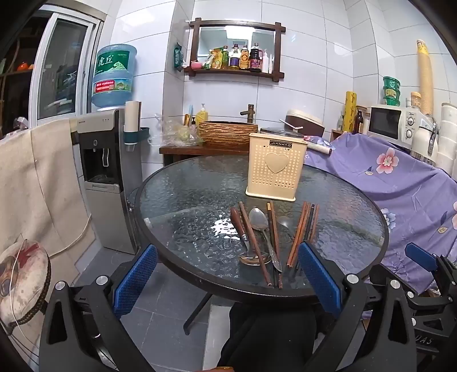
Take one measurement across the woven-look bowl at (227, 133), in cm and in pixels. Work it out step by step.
Physical size ≈ 14.5 cm
Edges: (226, 146), (227, 121)
Size in pixels = √((227 - 226)² + (146 - 121)²) = 25 px
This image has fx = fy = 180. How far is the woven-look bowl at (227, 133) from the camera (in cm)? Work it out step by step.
Distance = focal length · physical size / size in pixels = 180 · 14.5 / 25 = 104.4 cm
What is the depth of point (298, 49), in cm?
101.1
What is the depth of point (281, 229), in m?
0.325
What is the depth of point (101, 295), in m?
0.052
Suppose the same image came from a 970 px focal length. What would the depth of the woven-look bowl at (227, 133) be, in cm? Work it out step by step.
Distance = focal length · physical size / size in pixels = 970 · 14.5 / 25 = 562.6 cm
